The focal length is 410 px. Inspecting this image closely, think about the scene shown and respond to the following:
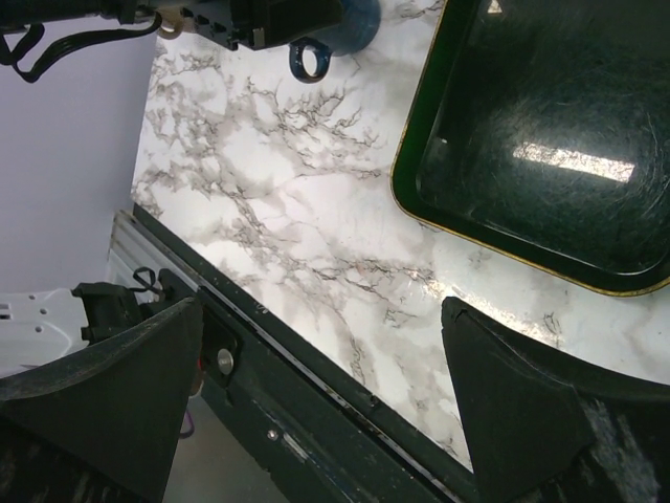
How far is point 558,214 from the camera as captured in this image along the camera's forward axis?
0.812 feet

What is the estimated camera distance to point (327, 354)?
0.38 meters

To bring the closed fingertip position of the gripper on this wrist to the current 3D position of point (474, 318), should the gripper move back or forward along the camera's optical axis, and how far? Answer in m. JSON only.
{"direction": "back", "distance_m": 0.033}

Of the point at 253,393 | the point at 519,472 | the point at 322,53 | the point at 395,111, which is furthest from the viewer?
the point at 253,393

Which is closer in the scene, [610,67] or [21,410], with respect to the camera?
[21,410]

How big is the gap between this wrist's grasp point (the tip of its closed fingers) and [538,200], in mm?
177

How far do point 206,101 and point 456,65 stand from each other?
1.096 feet

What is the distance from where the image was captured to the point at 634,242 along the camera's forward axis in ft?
0.73

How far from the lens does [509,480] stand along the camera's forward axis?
90 mm

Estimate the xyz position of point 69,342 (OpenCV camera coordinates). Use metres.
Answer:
(-0.251, 0.082, 0.380)

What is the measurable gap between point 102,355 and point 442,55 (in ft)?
0.93

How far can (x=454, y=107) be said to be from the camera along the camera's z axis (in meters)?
0.29

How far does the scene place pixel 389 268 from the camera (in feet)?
1.09

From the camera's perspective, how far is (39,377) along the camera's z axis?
0.08 meters

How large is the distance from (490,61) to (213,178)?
0.34 meters

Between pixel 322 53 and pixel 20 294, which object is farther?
pixel 20 294

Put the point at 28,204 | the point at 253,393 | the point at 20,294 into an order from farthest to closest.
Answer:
the point at 28,204 > the point at 253,393 > the point at 20,294

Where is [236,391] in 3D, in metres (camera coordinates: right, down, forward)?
(-0.117, 0.158, 0.470)

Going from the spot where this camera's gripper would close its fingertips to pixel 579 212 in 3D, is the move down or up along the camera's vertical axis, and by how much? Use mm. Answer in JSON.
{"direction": "up", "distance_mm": 44}

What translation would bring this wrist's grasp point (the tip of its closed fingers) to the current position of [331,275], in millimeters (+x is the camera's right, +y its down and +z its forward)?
(0, 0, 227)

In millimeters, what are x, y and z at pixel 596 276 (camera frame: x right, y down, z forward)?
(145, 13, 228)

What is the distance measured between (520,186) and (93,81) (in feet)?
2.00

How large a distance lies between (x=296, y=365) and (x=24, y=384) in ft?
1.15

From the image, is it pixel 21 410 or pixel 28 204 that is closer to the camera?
pixel 21 410

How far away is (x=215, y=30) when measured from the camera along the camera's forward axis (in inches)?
9.29

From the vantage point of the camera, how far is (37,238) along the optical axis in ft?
2.04
